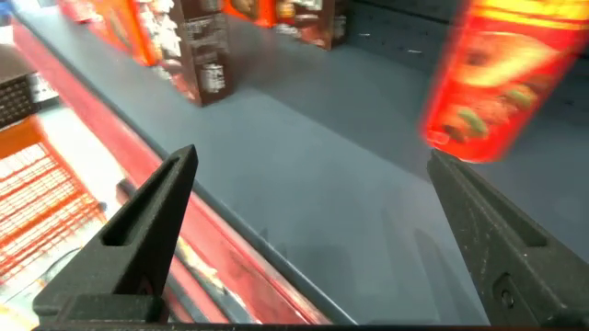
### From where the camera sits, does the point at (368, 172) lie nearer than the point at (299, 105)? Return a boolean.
True

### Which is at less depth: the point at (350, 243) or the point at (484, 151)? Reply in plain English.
The point at (350, 243) is closest.

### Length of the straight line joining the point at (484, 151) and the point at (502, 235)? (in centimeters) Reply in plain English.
About 21.4 cm.

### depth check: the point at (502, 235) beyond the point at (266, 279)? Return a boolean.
False

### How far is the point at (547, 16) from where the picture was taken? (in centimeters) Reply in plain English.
Close to 18.5 cm.

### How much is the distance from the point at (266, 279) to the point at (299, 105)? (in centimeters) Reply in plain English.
Best guess: 20.1 cm.

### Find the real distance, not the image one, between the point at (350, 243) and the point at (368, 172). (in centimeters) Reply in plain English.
It comes to 7.4 cm.

